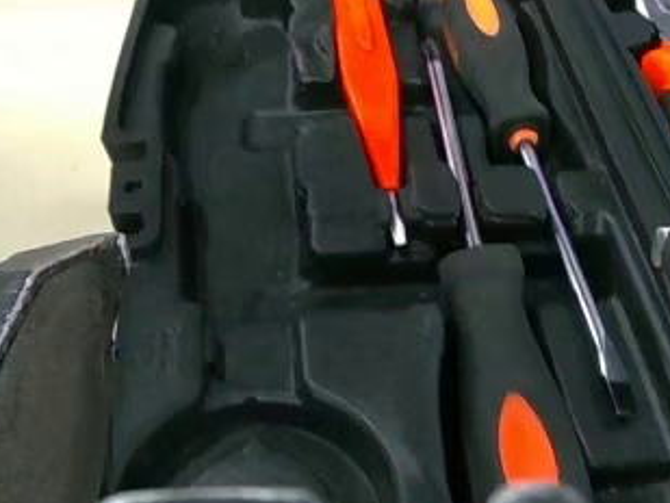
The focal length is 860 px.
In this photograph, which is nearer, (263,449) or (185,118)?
(263,449)

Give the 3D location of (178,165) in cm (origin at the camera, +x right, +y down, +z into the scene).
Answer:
(-4.5, -2.5, 25.1)

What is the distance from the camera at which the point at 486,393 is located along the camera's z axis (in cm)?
18.9

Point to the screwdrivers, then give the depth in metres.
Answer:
[486, 311], 0.204 metres

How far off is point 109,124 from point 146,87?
21 mm

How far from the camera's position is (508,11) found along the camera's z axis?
0.940ft

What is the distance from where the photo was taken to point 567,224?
22.9cm

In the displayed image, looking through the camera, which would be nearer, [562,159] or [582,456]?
[582,456]

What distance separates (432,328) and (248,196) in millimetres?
75

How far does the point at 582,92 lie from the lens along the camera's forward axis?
0.25 meters

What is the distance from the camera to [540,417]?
18.4 centimetres

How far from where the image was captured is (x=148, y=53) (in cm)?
26.3

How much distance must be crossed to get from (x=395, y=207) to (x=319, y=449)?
0.07 metres

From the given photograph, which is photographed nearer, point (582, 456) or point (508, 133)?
point (582, 456)

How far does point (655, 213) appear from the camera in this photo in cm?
22.1

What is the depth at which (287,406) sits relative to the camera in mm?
193

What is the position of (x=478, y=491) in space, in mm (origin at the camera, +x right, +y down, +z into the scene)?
(30, 49, 177)

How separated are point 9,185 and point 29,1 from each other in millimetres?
102
